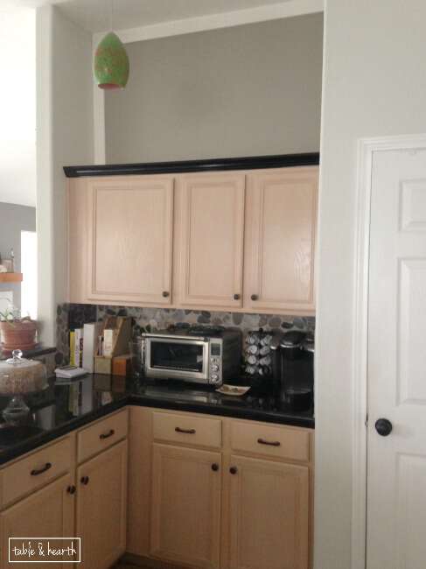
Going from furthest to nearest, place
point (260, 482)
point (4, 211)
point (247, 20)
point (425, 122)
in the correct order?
point (4, 211), point (247, 20), point (260, 482), point (425, 122)

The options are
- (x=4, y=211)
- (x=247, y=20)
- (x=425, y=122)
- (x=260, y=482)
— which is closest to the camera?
(x=425, y=122)

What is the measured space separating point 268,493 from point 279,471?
0.12 m

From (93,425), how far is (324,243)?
52.1 inches

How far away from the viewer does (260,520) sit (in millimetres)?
2471

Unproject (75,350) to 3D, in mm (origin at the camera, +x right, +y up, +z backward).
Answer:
(-827, -398, -3168)

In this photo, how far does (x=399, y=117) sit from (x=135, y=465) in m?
2.06

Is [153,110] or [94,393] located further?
[153,110]

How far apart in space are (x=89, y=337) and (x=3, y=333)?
48cm

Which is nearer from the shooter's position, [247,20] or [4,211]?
[247,20]

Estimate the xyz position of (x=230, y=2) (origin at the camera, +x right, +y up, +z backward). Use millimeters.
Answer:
(98, 1586, -2959)

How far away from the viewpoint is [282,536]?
244 cm

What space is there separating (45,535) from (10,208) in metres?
6.58

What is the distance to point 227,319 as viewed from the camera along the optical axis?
10.3 feet

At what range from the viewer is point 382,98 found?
215cm

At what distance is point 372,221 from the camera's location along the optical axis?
217 cm

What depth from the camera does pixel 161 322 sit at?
330 cm

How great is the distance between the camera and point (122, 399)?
2617 millimetres

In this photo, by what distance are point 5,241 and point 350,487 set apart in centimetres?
691

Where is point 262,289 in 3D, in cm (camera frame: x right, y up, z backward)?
(26, -3, -275)

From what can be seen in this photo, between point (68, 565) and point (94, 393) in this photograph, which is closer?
point (68, 565)

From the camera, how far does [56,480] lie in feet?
7.13

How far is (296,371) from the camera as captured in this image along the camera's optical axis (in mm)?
2691
